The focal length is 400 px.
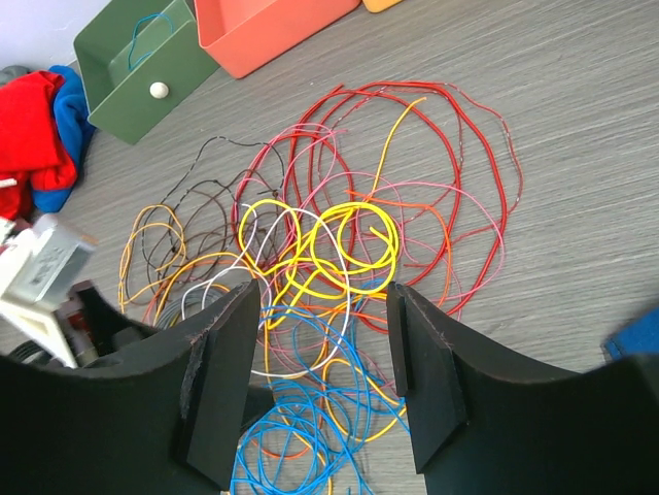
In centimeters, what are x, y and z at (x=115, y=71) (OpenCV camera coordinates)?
(-33.5, -27.2, 62.0)

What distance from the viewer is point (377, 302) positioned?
1.106 ft

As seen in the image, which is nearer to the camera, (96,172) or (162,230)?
(162,230)

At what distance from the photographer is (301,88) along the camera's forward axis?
44.6cm

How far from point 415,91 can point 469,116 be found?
0.059m

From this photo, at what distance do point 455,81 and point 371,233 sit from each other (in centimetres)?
15.9

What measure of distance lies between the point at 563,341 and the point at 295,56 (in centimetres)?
39.7

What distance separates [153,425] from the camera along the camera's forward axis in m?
0.064

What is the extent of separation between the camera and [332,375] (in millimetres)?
337

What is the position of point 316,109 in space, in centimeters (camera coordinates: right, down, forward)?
(-1.5, -14.5, 42.7)

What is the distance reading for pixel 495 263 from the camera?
0.307 m

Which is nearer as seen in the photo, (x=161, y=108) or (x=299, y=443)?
(x=299, y=443)

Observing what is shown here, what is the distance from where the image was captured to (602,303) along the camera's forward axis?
0.270 meters

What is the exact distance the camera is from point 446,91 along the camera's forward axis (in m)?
0.366

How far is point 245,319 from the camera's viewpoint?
0.128 metres

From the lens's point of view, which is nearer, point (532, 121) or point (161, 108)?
point (532, 121)

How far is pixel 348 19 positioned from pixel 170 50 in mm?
212

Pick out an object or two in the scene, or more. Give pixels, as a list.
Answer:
- cables [340, 242]
- blue cable [134, 41]
